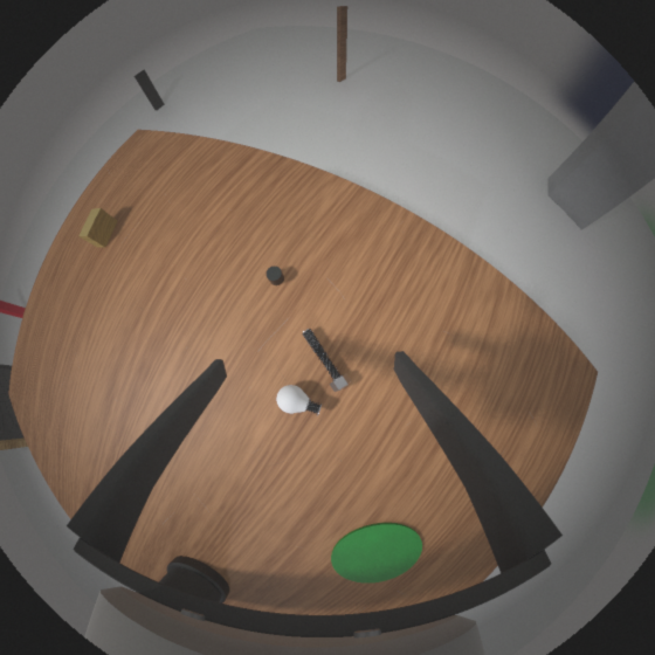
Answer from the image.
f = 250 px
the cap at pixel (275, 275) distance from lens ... 22 centimetres
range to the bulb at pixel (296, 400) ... 19 centimetres
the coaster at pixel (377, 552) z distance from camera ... 18 centimetres
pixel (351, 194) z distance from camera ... 25 centimetres
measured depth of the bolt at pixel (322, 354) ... 21 centimetres
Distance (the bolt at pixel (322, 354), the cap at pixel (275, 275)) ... 8 centimetres
